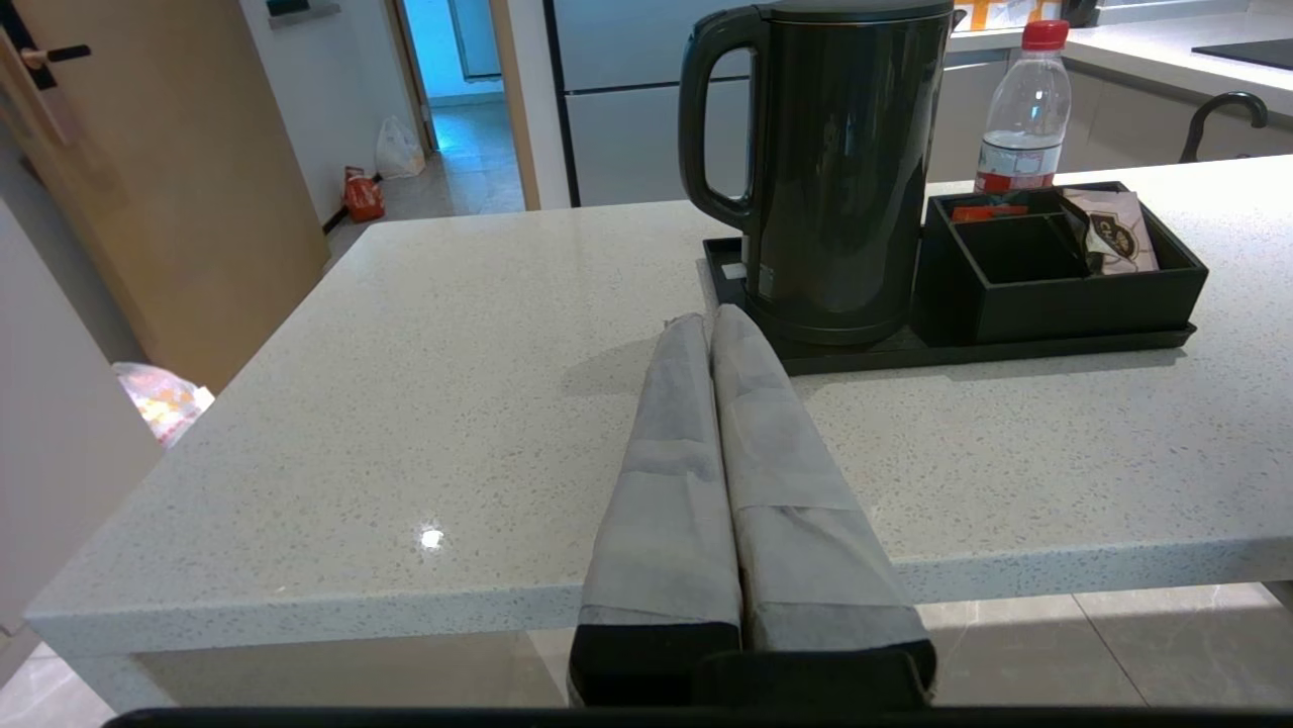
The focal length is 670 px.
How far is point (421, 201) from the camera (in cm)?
418.0
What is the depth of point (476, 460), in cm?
46.2
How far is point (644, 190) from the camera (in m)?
2.093
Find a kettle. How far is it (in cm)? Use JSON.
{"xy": [846, 54], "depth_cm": 43.5}
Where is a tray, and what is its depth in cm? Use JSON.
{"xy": [909, 350], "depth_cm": 51.6}
